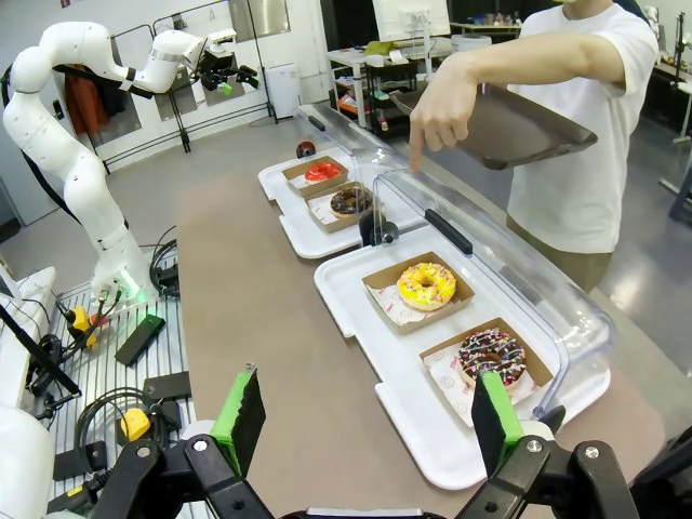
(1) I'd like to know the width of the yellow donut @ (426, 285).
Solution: 0.091 m
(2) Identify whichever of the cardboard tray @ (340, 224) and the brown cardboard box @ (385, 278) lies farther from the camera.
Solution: the cardboard tray
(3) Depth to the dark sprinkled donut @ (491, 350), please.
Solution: 0.514 m
